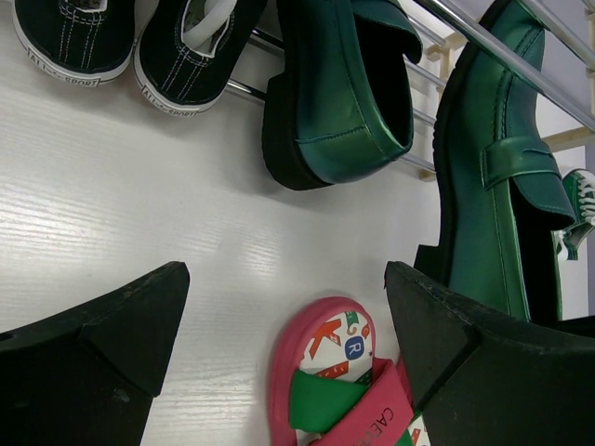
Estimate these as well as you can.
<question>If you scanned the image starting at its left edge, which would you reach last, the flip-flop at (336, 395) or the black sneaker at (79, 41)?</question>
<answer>The flip-flop</answer>
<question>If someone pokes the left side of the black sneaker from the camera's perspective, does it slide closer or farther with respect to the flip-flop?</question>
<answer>Closer</answer>
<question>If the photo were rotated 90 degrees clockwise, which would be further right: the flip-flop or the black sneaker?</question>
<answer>The black sneaker</answer>
